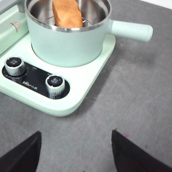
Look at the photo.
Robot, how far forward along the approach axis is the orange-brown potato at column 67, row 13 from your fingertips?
0.247 metres

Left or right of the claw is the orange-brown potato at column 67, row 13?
left

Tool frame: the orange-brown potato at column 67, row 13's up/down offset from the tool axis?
up 0.091 metres

